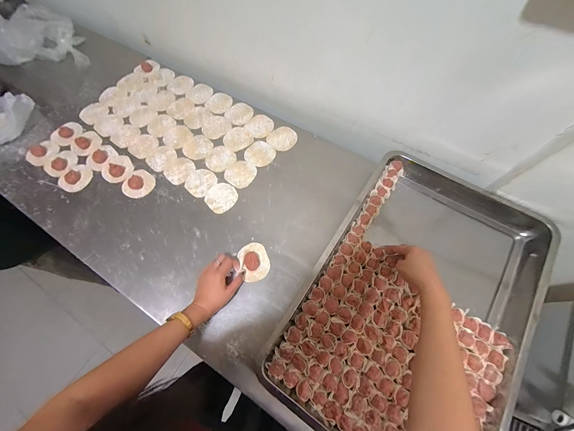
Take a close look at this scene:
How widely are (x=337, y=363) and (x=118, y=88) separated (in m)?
1.002

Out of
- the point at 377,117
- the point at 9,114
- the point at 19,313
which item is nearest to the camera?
the point at 377,117

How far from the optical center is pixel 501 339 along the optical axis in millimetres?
446

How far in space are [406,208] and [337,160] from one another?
0.258m

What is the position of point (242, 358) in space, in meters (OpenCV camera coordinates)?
(-0.090, 0.285, 0.485)

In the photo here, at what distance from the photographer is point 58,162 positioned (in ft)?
2.211

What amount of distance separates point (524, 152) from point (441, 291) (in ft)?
1.124

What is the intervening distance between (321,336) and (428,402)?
0.642 feet

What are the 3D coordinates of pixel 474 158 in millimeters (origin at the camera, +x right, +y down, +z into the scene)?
(420, -129, 544)

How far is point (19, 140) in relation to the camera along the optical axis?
2.413 ft

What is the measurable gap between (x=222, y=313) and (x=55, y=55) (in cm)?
106.4

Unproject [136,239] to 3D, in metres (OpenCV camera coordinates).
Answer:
(-0.364, 0.058, 0.585)

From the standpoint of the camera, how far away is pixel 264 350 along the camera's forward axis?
44.4 centimetres

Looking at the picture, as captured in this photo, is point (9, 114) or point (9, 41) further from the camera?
point (9, 41)

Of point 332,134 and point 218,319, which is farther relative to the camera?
point 332,134

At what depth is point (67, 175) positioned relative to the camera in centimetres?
64.7

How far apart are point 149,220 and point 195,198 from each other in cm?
12.1

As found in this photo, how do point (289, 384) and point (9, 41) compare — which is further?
point (9, 41)

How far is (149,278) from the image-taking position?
547 mm

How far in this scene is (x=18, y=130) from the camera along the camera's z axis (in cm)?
71.8

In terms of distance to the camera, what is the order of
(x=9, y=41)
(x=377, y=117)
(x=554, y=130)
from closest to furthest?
(x=554, y=130), (x=377, y=117), (x=9, y=41)

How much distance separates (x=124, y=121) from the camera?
0.736 metres

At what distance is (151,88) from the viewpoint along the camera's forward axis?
777 millimetres
